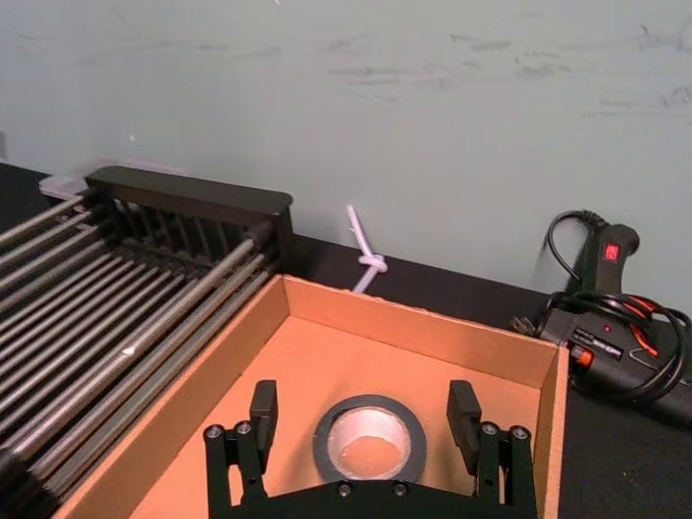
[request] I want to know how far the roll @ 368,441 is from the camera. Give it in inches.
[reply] 10.0 in
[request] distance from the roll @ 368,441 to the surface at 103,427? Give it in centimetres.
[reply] 14.4 cm
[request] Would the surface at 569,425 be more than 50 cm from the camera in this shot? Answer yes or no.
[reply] no
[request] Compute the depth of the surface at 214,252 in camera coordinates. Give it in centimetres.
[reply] 37.4 cm
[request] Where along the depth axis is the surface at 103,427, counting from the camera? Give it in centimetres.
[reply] 21.5 cm
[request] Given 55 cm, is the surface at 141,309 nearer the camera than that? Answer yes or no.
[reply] yes
